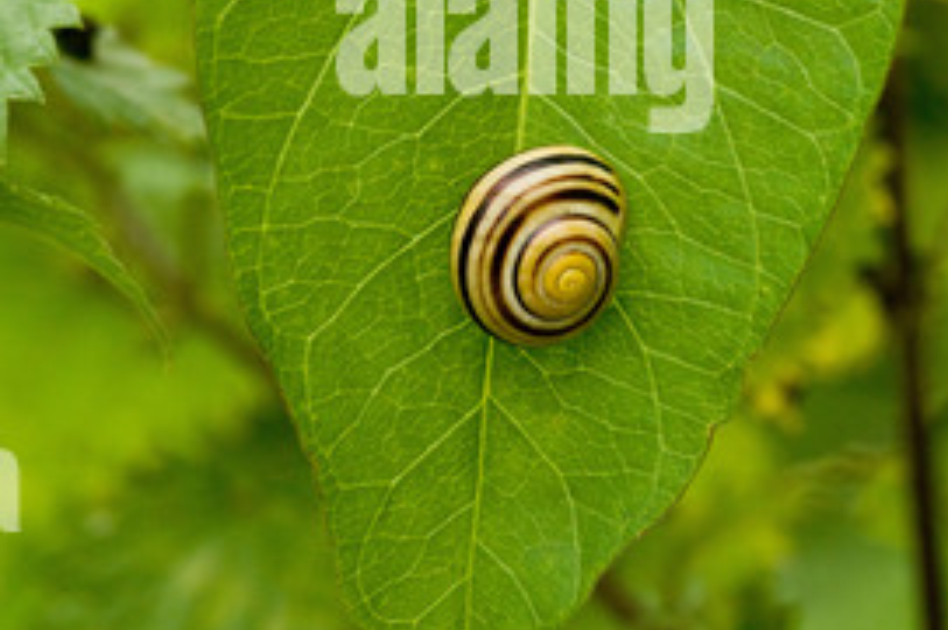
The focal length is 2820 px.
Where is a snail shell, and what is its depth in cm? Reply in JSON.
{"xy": [540, 246], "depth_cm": 25.8}
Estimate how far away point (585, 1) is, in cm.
27.5
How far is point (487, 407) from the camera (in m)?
0.272
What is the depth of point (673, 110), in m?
0.273
